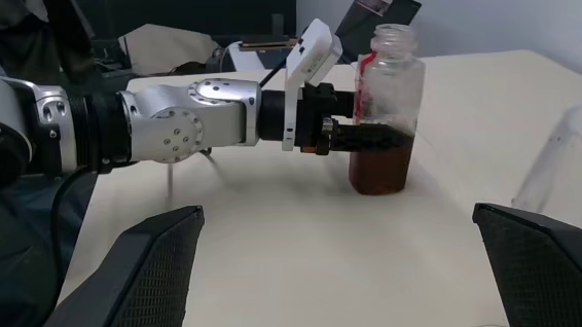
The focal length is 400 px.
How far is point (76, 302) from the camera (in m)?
0.062
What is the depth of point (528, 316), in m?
0.081
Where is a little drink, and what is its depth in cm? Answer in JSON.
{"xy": [379, 161], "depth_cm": 39.3}
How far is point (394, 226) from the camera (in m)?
0.372
